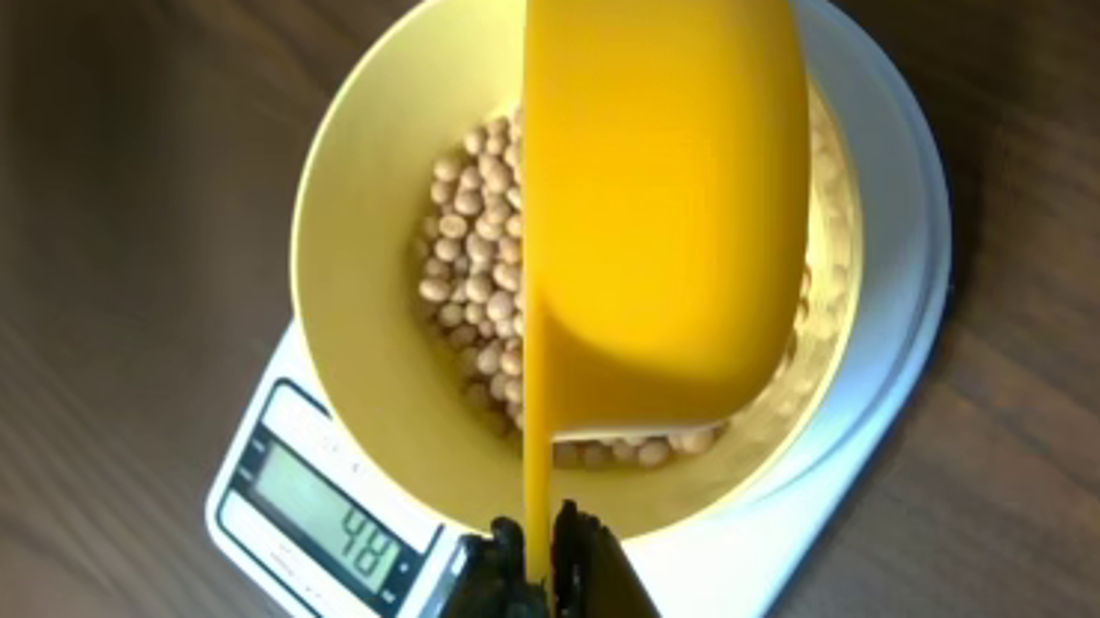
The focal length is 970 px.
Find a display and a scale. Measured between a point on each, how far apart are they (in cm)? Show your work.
Display: at (292, 485), depth ≈ 28.4 cm
Scale: at (343, 548), depth ≈ 27.7 cm
Offset across the image ≈ 2.3 cm
Depth offset = 28.4 − 27.7 = 0.7 cm
Distance = √(offset across the image² + depth offset²) = √(2.3² + 0.7²) = 2.4 cm
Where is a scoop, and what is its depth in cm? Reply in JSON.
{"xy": [661, 99], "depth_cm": 9.8}
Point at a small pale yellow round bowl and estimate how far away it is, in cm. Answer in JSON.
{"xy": [438, 78], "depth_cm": 22.1}
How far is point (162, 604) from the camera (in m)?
0.321
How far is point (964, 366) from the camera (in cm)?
23.5
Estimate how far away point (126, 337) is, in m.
0.338
